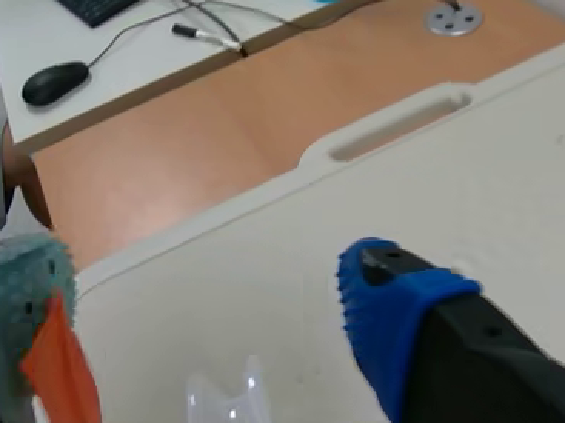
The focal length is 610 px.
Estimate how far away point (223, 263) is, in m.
0.354
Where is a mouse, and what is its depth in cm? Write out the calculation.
Position in the image: (50, 83)
Edges: (25, 99), (85, 65)
Span in the image = √((85 - 25)² + (99 - 65)²) = 69 px
Actual span ≈ 10.1 cm
Distance = focal length · actual span / span in the image = 610 · 10.1 / 69 = 89.3 cm
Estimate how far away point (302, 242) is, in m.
0.353
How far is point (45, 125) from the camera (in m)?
0.841
